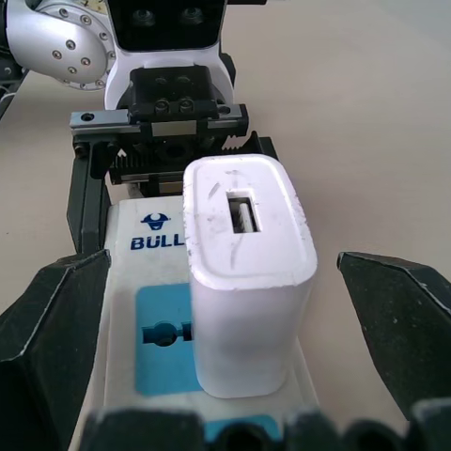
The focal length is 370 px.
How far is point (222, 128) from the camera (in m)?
0.16
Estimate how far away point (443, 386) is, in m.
0.07
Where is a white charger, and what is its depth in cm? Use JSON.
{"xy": [249, 241], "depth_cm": 8.0}
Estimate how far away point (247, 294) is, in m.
0.07
